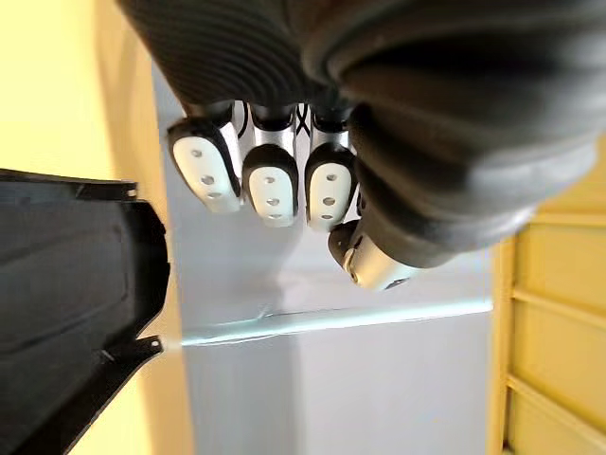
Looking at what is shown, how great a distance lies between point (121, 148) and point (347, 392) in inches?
36.92

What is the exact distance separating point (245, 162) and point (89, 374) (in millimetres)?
190

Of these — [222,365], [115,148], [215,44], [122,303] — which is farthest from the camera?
[222,365]

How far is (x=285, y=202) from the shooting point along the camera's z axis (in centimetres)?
12.2

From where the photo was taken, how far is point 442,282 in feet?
3.265

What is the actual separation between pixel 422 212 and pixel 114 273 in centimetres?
27.2

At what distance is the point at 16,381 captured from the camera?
146mm

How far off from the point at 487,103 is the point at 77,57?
0.393 metres

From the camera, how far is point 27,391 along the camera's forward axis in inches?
5.91

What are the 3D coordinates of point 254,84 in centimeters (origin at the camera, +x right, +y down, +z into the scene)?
(-1.6, -4.1, 7.5)

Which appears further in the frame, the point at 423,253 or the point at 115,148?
the point at 115,148

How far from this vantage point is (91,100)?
302 millimetres

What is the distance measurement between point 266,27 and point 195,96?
3.5cm

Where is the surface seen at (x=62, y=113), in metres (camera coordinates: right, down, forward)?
(-0.232, -0.117, 0.257)

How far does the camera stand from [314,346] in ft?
2.980

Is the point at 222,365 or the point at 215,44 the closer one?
the point at 215,44

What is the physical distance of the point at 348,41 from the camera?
2.05 inches

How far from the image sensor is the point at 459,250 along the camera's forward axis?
0.075 meters

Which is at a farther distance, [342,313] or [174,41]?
[342,313]

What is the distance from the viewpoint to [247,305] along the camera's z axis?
841 millimetres

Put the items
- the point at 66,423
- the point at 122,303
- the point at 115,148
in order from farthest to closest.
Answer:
the point at 115,148 > the point at 122,303 > the point at 66,423

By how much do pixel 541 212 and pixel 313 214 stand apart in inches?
21.94

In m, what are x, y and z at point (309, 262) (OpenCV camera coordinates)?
(-0.014, 0.069, 0.874)
